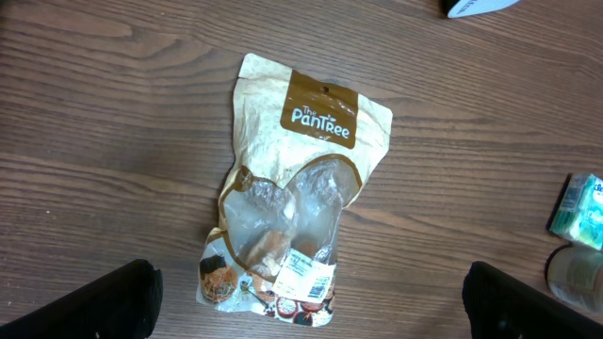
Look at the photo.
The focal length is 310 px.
Input: For this image, determine the depth of the green packet.
(A) 21 cm
(B) 34 cm
(C) 55 cm
Output: (B) 34 cm
Input: Do we move right or left to line up with the green packet?
(A) left
(B) right
Output: (B) right
Input: What's the range from the camera to the white barcode sticker seen at [302, 282]?
(A) 40 cm
(B) 90 cm
(C) 27 cm
(D) 60 cm
Output: (C) 27 cm
